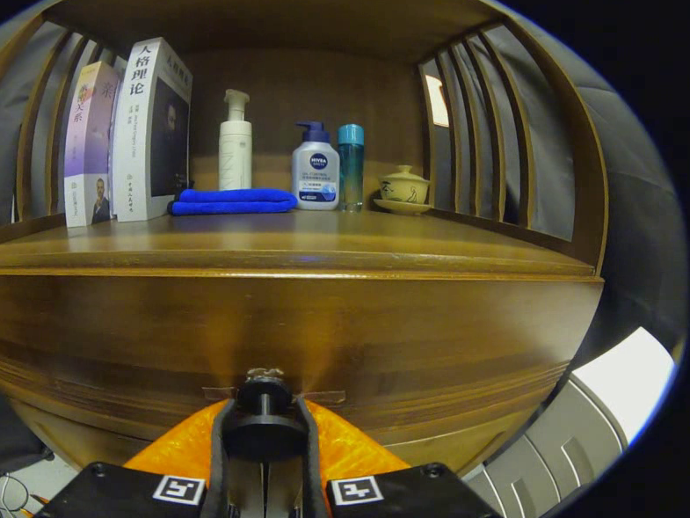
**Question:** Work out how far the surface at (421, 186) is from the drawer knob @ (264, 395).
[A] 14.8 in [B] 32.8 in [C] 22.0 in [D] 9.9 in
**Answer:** A

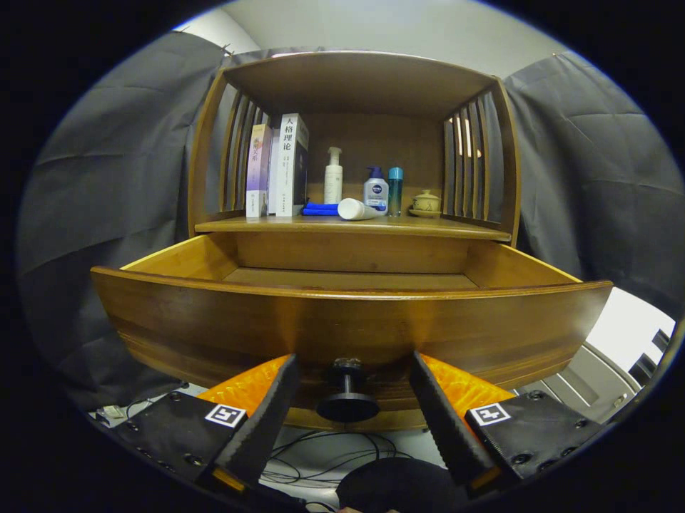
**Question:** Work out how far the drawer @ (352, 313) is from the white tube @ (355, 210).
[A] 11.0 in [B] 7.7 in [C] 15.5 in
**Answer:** A

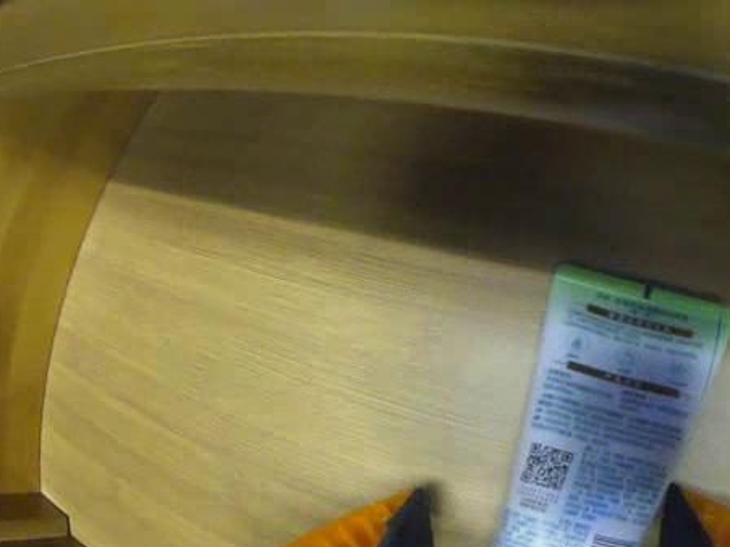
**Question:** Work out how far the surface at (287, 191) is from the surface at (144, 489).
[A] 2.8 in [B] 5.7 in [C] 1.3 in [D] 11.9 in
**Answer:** B

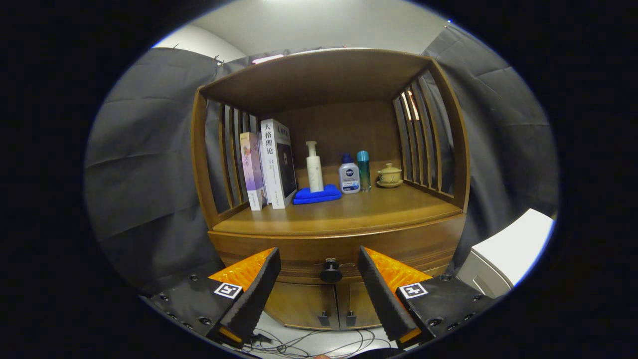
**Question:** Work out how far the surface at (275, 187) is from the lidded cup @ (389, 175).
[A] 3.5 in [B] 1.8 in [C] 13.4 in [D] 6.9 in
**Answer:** C

